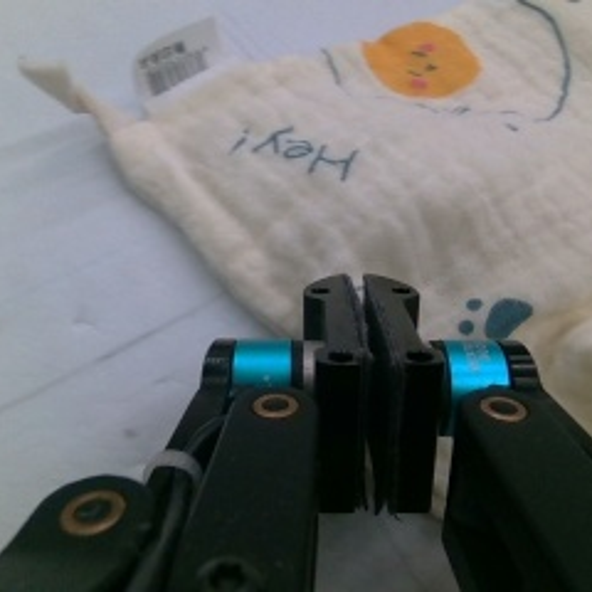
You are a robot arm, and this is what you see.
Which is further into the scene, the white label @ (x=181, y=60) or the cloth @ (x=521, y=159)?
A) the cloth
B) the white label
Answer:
B
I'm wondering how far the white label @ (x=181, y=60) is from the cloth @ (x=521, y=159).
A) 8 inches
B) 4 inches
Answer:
B
